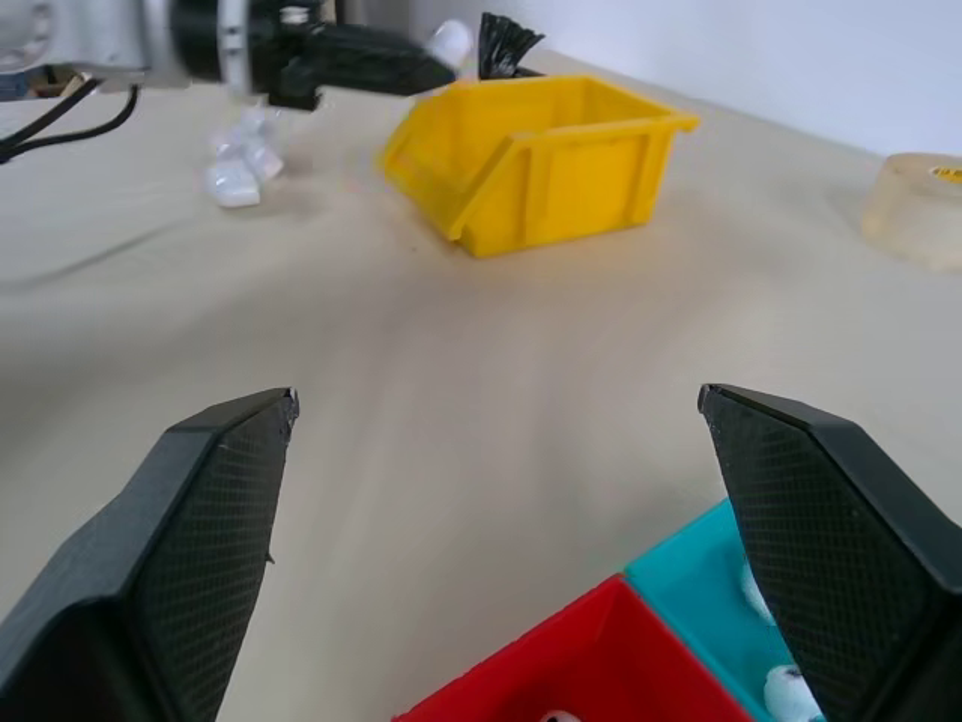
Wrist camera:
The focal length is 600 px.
Q: Width of the bin seen at (x=535, y=161) please.
A: ~19.0cm
Q: Give an estimate of the distance between the bin seen at (x=535, y=161) and the red tray seen at (x=603, y=662).
A: ~26.9cm
Q: Give the depth of the red tray seen at (x=603, y=662) relative to the camera.
A: ~17.2cm
